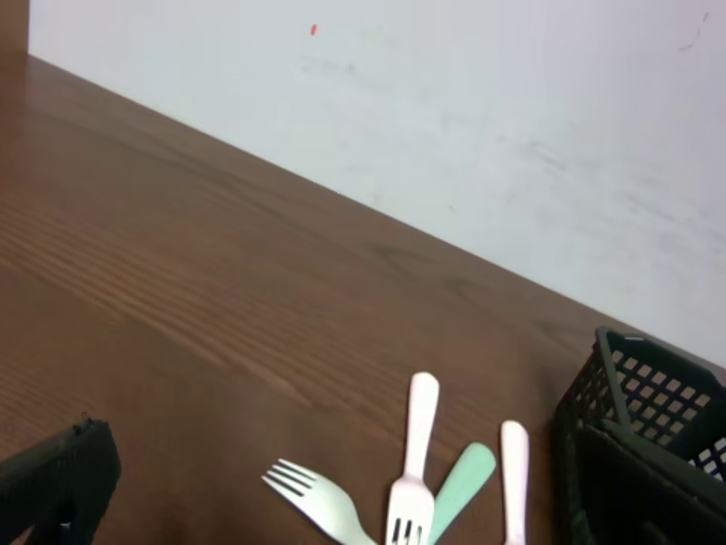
From this vantage point, how far off is the point at (651, 162)? Answer: 525 mm
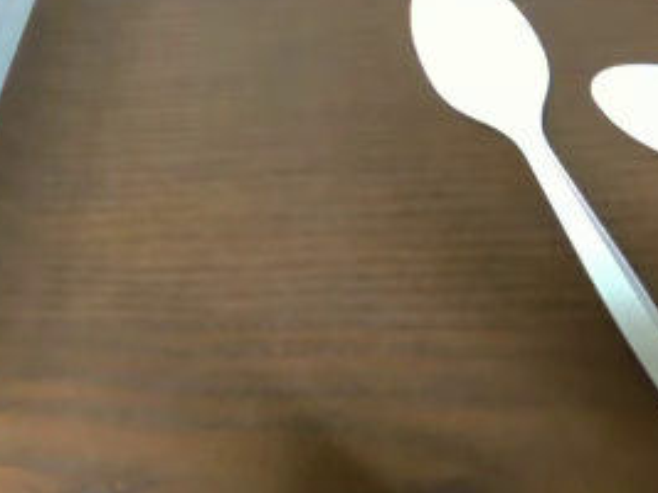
From this vantage point, how far off is the point at (87, 410)? Answer: 205 mm
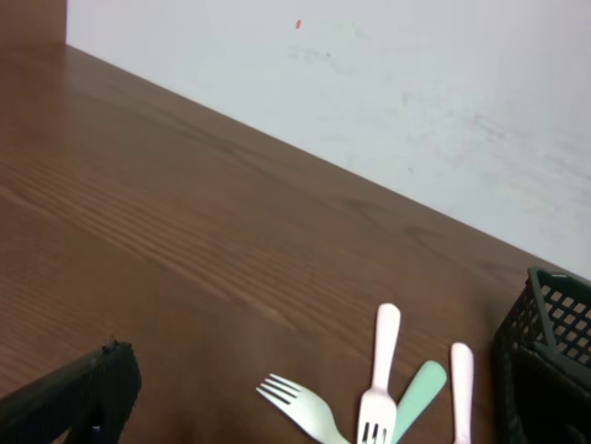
From this vantage point, how far off is the point at (153, 99)? Answer: 606 mm
